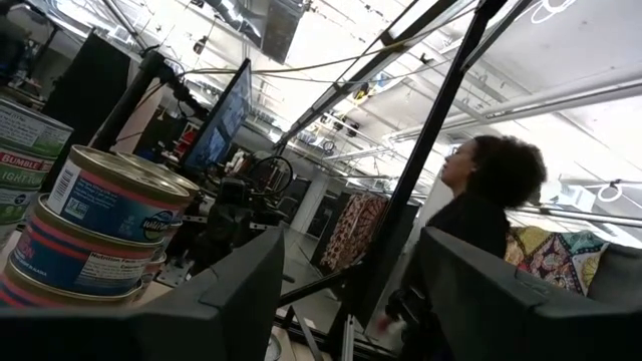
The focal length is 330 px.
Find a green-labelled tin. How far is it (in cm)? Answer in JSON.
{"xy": [36, 134], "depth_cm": 27.4}
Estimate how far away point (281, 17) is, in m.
3.629
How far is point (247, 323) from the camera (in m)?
0.070
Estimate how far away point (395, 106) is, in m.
4.664
